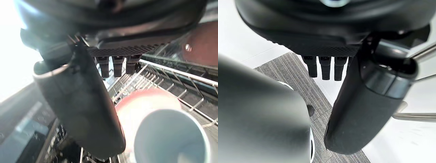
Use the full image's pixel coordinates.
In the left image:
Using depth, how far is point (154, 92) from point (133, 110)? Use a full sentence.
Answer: The actual distance between point (154, 92) and point (133, 110) is close to 8.0 centimetres.
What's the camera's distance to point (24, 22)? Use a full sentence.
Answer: Along the camera's viewing axis, point (24, 22) is 4.4 centimetres out.
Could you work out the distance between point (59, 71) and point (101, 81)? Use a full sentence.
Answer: Measured point to point, point (59, 71) and point (101, 81) are 2.4 centimetres apart.
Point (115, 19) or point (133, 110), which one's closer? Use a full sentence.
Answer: Of point (133, 110) and point (115, 19), the lower depth value goes to point (115, 19).
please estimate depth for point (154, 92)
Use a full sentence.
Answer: Point (154, 92) sits 26.4 centimetres from the camera.
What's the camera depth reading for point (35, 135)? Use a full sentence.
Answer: Relative to the camera, point (35, 135) sits at a depth of 25.2 centimetres.
